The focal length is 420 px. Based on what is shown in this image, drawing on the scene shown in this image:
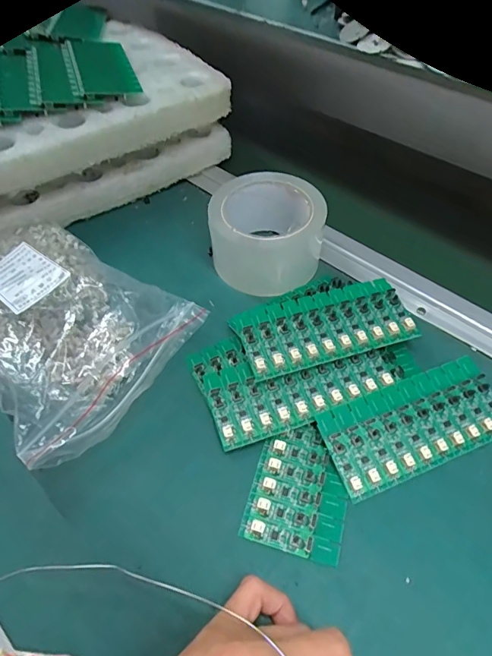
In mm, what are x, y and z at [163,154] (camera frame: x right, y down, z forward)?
(-96, -203, 496)

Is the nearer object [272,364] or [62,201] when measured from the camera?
[272,364]

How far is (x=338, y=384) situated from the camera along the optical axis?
323 millimetres

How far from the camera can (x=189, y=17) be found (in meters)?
0.63

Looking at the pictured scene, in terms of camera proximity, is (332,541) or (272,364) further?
(272,364)

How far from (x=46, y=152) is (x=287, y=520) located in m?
0.40

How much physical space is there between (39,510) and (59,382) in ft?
0.32

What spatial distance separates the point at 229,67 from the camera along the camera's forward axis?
0.64 metres

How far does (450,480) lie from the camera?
28.9cm

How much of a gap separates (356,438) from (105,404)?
187mm

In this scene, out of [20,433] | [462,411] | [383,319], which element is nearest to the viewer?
[20,433]

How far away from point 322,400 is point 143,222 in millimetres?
296

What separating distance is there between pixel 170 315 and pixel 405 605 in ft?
0.82

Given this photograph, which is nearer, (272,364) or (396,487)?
(396,487)

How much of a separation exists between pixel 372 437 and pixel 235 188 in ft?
0.81

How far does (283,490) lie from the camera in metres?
0.28

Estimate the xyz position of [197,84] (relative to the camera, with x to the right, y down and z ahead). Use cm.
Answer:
(-5.5, -27.1, 47.3)

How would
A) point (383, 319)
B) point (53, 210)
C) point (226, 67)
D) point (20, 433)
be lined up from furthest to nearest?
1. point (226, 67)
2. point (53, 210)
3. point (383, 319)
4. point (20, 433)

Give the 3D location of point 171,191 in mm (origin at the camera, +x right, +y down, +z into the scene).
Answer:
(-88, -162, 505)

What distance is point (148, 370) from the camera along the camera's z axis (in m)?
0.32

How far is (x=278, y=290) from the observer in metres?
0.40

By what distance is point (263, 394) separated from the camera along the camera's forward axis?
319mm

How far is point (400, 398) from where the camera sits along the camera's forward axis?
1.039 feet
